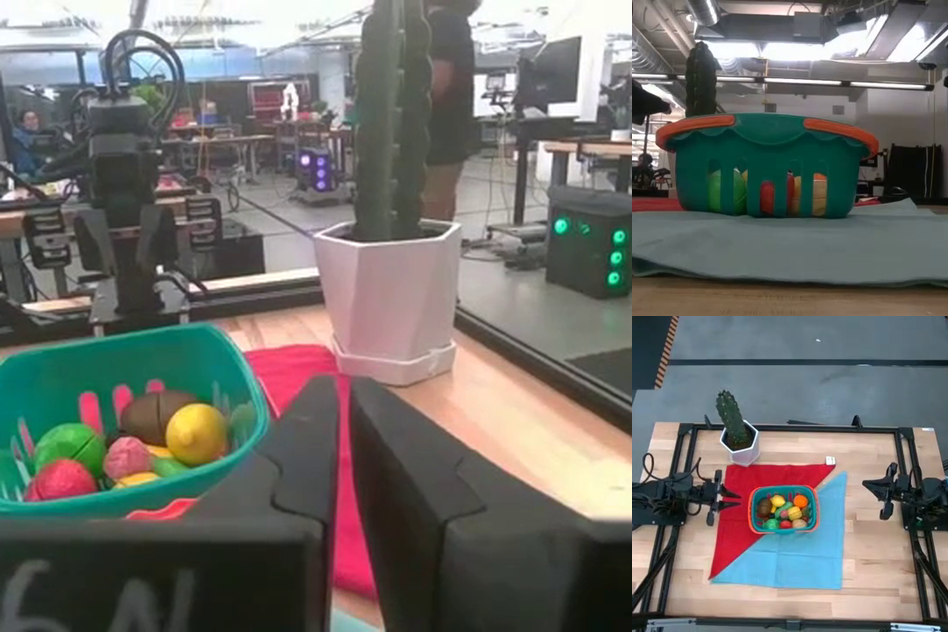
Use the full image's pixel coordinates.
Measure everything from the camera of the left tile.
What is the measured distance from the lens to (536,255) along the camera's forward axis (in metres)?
4.313

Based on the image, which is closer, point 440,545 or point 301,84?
point 440,545

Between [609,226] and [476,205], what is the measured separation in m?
1.831

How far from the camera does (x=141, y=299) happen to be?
745 millimetres

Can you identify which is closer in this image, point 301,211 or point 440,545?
point 440,545

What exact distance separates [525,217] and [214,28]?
3.025 metres

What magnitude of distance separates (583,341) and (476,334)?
265.6 cm

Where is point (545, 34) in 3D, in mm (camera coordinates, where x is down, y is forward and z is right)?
(-2120, 4307, 1721)

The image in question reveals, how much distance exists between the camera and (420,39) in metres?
0.509

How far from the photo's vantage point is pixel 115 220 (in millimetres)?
538

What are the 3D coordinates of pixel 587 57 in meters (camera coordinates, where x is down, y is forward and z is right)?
(-1.832, 4.060, 1.916)

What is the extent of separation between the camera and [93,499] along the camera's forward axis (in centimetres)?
25.4

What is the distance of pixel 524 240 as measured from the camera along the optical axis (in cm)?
442.9

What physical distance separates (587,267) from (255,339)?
11.656 ft

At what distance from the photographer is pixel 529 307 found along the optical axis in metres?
3.545

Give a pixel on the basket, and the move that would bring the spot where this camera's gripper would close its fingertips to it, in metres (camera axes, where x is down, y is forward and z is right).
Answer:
[113,413], offset (0.062, 0.351, -0.173)

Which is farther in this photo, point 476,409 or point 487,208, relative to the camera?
point 487,208

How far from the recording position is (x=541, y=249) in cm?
432.8
